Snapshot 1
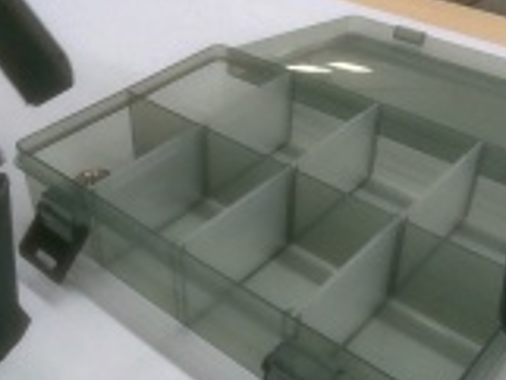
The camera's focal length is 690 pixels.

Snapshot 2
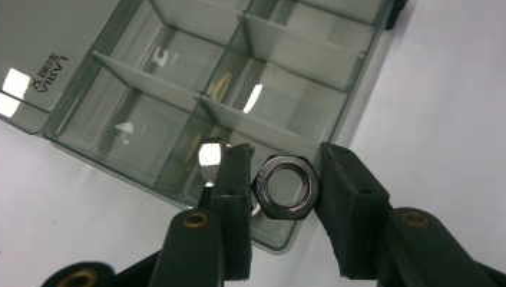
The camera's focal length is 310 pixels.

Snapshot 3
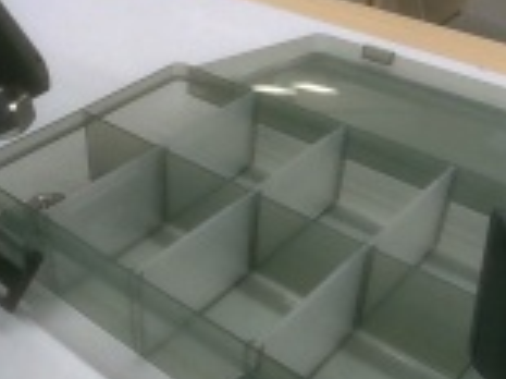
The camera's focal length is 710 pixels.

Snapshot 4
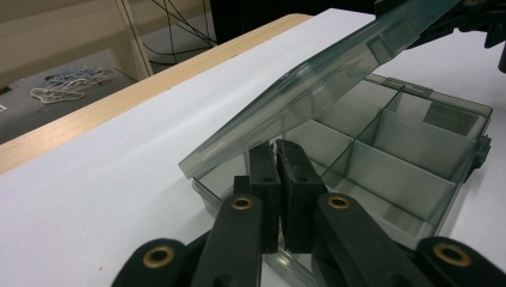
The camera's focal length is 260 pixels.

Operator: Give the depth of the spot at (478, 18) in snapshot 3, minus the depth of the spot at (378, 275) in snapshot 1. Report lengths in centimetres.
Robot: 204.2 cm
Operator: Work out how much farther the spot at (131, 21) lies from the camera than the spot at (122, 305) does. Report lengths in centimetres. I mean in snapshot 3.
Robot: roughly 26.1 cm
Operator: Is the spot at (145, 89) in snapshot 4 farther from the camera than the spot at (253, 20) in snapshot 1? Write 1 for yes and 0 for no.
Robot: 0
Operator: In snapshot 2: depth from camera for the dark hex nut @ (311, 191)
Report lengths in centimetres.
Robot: roughly 8.7 cm
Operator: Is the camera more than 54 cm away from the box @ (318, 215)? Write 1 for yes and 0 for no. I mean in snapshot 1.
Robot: 0
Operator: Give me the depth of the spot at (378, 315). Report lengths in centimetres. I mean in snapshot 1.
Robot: roughly 26.3 cm
